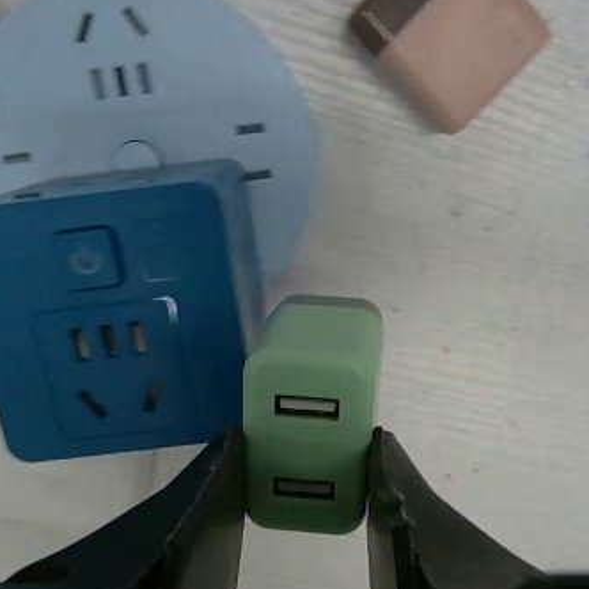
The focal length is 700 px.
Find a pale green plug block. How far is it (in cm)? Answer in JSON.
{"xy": [311, 376], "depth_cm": 13.2}
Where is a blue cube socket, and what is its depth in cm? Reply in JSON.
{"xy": [110, 288], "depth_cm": 14.7}
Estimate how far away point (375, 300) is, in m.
0.24
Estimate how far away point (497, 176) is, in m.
0.23
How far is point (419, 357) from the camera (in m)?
0.25
